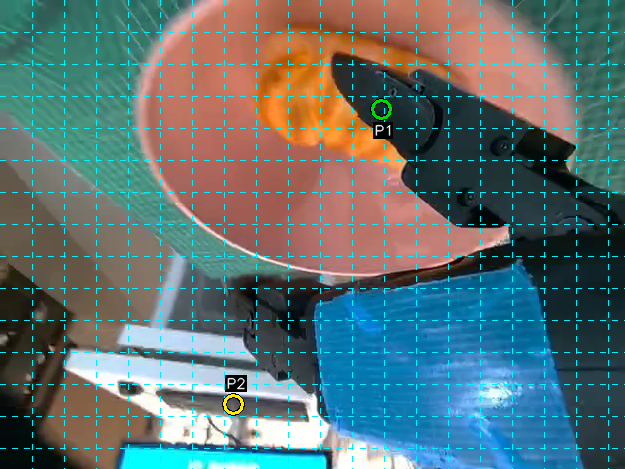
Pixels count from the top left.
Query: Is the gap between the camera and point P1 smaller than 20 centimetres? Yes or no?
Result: yes
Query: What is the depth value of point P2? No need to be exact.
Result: 101 centimetres.
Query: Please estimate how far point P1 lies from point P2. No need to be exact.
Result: Around 104 centimetres, point to point.
